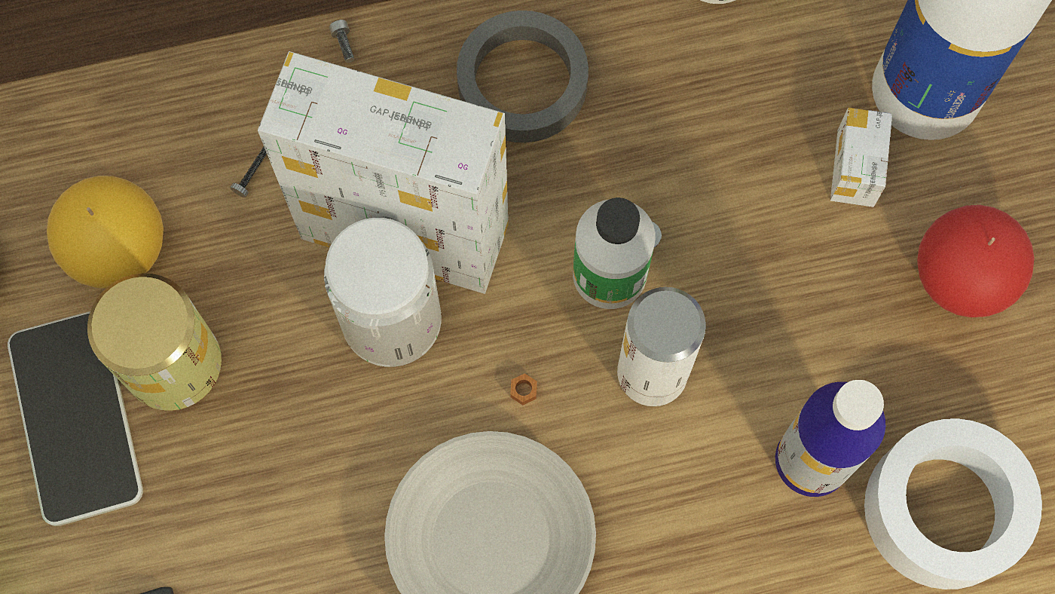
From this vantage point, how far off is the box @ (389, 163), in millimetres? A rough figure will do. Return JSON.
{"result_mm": 1024}

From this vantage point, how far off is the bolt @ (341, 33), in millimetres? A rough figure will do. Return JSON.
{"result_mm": 1274}

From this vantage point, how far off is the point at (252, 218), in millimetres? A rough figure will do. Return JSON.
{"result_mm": 1238}

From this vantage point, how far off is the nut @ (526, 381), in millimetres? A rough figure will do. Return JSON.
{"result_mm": 1191}

